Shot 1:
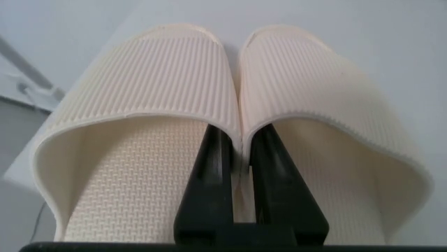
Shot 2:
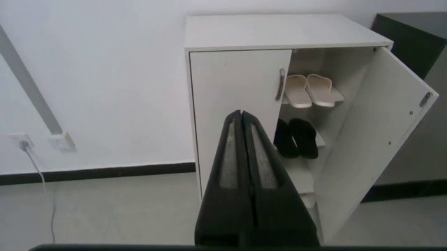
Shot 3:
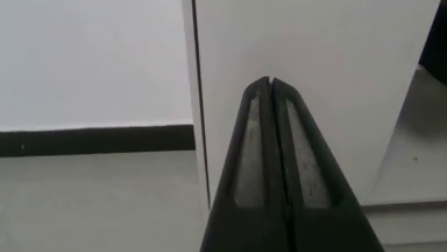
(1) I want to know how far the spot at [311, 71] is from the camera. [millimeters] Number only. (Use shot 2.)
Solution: 888
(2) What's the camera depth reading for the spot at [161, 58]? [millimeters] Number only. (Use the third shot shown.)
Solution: 703
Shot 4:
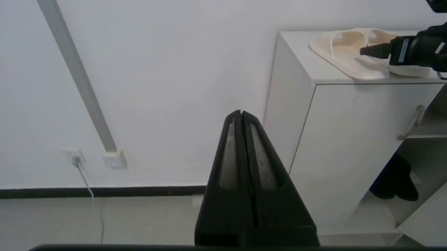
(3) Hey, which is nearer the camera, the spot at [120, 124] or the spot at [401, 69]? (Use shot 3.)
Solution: spot at [401, 69]
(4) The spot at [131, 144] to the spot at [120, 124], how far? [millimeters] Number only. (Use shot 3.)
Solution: 52
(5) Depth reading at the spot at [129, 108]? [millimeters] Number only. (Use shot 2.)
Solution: 914
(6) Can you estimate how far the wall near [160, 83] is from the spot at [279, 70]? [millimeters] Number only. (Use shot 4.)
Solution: 352
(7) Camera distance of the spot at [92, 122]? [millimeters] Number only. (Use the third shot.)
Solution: 798
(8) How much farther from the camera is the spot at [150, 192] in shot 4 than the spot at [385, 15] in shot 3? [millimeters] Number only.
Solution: 690
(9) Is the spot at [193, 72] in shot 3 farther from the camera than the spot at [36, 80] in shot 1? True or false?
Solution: false
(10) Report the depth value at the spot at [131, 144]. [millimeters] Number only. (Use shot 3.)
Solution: 826
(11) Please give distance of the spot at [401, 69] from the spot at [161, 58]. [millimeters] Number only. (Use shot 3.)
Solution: 434
